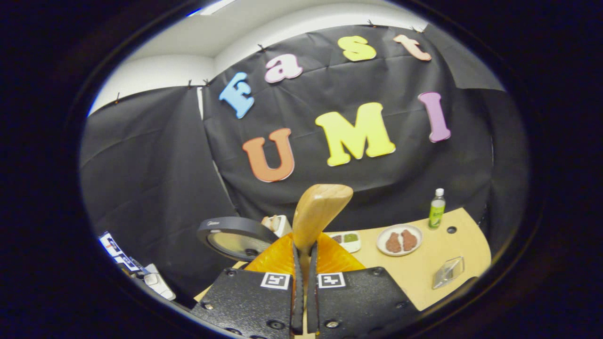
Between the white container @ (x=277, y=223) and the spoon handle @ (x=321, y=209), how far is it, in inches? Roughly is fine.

About 24 in apart.

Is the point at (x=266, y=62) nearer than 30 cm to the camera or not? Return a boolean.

False

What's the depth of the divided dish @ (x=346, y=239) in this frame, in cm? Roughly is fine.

Looks like 62 cm.

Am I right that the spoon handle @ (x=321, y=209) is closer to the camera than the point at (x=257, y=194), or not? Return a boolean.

True

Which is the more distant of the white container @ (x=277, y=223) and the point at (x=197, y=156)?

I'd go with the point at (x=197, y=156).

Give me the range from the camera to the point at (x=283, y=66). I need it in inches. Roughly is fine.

I'd estimate 27 in.

